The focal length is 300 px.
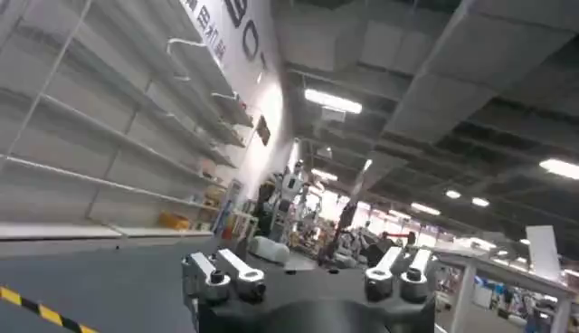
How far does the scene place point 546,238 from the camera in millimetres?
1602
